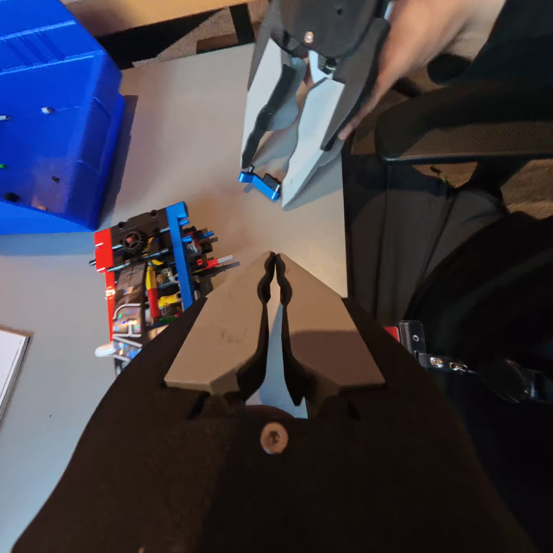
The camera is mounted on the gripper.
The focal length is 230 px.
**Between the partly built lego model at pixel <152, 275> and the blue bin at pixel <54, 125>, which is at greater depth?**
blue bin

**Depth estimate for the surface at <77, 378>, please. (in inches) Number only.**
9.1

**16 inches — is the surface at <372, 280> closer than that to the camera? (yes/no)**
yes

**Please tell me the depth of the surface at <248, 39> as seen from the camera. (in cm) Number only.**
117.6

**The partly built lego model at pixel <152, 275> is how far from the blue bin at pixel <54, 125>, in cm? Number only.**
32.7

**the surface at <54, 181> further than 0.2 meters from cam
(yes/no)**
yes

